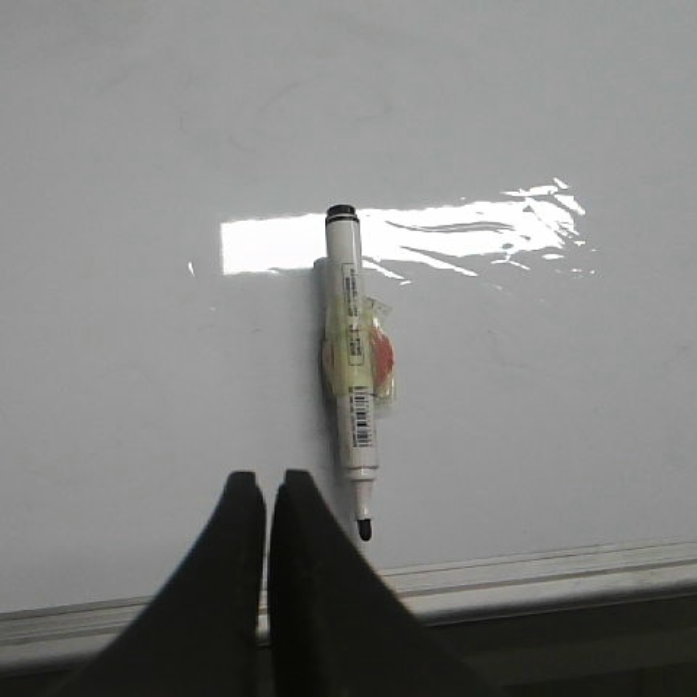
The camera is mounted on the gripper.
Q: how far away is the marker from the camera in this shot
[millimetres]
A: 285 mm
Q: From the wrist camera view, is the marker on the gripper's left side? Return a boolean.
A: false
